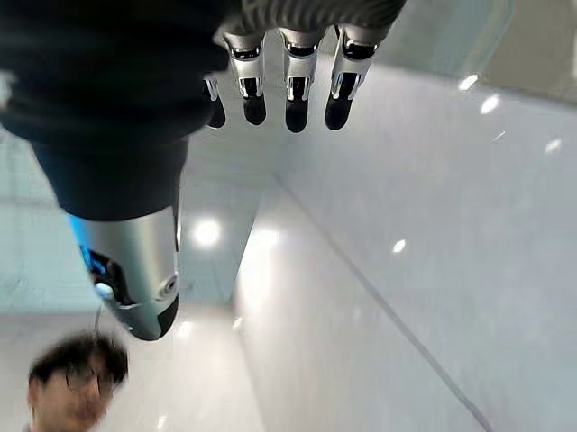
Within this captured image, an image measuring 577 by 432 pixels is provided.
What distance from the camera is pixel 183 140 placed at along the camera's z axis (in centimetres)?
5.6

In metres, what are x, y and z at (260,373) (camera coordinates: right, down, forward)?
(-0.065, 0.567, 1.137)

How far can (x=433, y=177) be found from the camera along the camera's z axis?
21.64 inches

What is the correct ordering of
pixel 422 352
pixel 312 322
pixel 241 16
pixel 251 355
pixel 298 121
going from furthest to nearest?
1. pixel 251 355
2. pixel 312 322
3. pixel 422 352
4. pixel 298 121
5. pixel 241 16

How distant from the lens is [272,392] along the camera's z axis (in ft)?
3.443

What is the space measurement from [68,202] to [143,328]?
48mm

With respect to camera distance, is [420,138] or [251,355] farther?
[251,355]

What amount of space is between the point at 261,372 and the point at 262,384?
4.5 centimetres

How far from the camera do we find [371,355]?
25.40 inches

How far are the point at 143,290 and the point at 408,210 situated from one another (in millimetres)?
607

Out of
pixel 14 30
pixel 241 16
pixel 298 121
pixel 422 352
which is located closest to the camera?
pixel 14 30

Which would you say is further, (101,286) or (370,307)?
(370,307)

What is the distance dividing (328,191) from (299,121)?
670 mm

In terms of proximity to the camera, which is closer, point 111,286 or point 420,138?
point 111,286

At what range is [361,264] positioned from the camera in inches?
27.73

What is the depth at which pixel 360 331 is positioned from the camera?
0.686 metres

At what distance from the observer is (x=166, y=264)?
75 millimetres

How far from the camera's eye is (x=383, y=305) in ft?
2.073

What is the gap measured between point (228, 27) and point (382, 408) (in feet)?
2.372

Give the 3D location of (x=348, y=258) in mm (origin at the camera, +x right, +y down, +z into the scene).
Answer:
(190, 72, 746)

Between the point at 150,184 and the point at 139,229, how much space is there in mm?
12

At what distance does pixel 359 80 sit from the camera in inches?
5.65

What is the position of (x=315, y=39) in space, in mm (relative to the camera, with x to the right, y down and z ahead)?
(18, -89, 131)
